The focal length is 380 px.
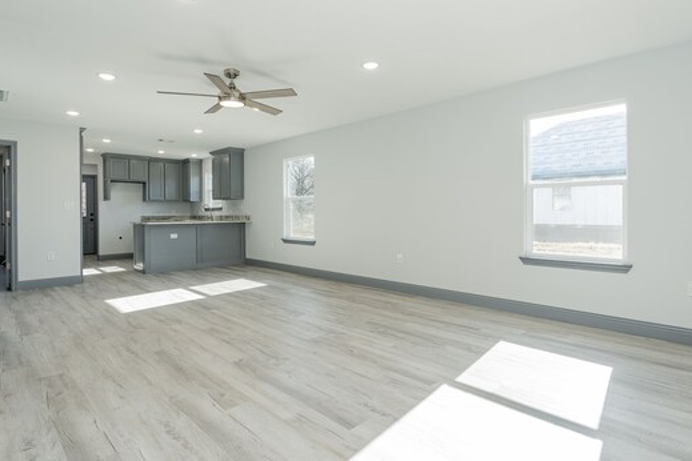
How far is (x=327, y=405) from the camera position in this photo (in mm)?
2210

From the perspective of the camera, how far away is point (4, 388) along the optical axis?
2.39m

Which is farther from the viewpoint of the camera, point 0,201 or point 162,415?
point 0,201

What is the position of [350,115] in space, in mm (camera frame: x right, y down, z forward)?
(51, -1632, 5281)

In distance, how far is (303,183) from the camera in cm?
675

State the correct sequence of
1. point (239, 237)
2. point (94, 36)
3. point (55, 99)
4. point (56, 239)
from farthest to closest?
point (239, 237) → point (56, 239) → point (55, 99) → point (94, 36)

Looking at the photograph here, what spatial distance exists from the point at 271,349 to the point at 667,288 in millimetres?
3322

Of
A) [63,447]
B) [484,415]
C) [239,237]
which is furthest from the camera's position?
[239,237]

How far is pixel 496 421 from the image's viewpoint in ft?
6.75

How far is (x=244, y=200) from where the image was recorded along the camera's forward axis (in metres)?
8.01

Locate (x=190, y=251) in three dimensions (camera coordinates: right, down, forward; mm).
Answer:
(-3025, 387, 7303)

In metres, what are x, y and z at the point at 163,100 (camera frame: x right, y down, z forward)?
(-2.17, -1.55, 4.39)

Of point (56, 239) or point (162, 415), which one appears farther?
point (56, 239)

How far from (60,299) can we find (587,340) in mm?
5861

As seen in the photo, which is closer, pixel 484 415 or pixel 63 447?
pixel 63 447

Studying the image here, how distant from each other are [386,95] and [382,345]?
9.22ft

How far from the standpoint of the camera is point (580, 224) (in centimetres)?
375

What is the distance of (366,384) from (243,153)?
21.1 ft

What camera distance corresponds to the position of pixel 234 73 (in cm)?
341

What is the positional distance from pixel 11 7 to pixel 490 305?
4.83 metres

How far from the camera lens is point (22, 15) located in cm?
245

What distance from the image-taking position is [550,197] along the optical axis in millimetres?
3934

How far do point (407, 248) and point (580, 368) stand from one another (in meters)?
2.62
